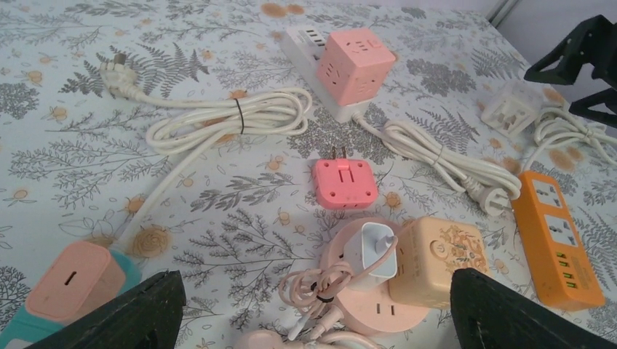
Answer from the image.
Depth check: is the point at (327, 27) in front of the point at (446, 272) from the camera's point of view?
No
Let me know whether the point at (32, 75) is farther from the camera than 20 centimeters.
Yes
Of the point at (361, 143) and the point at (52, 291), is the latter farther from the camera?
No
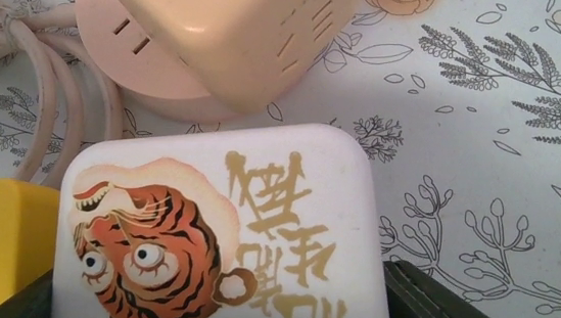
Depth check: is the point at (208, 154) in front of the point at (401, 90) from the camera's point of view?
Yes
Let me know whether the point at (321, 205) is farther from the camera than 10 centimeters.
No
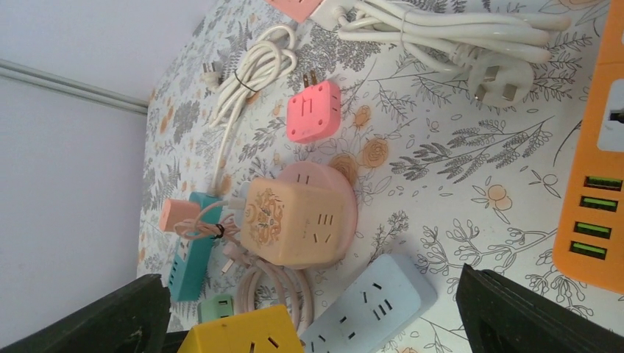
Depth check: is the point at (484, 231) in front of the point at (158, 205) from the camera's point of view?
Yes
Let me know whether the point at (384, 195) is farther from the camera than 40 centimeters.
No
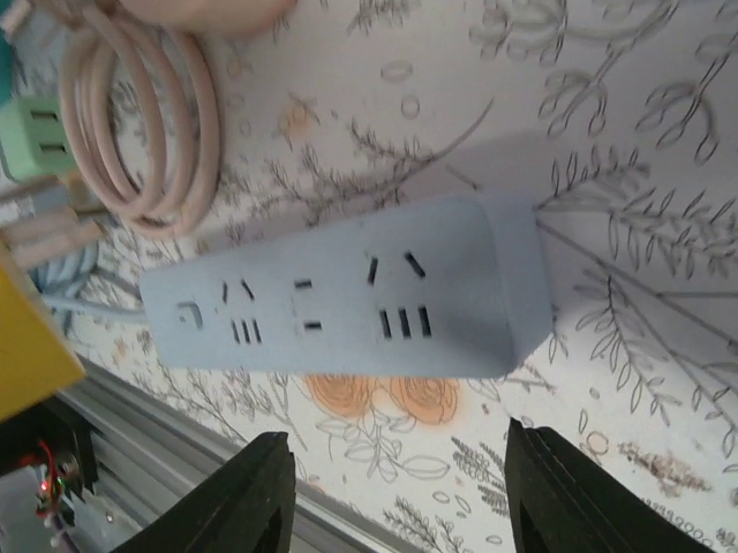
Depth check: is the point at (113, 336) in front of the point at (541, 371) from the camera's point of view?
No
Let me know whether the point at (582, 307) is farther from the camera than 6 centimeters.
Yes
